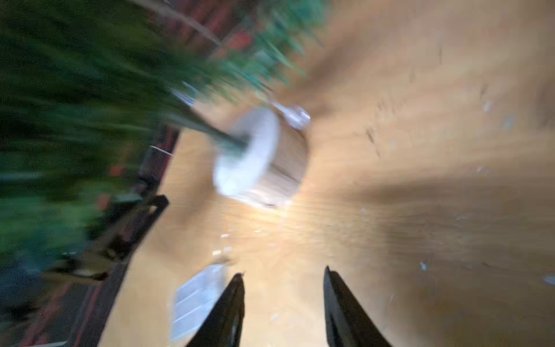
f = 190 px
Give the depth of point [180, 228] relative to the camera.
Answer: 33.8cm
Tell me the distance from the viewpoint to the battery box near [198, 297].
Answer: 22.5cm
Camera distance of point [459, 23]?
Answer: 14.9cm
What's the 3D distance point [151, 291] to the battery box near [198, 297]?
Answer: 17.2cm
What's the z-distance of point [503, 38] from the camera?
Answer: 12.7cm
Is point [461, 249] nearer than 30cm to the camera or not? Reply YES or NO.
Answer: YES
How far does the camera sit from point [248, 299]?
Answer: 18.9cm
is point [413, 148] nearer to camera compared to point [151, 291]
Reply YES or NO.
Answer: YES
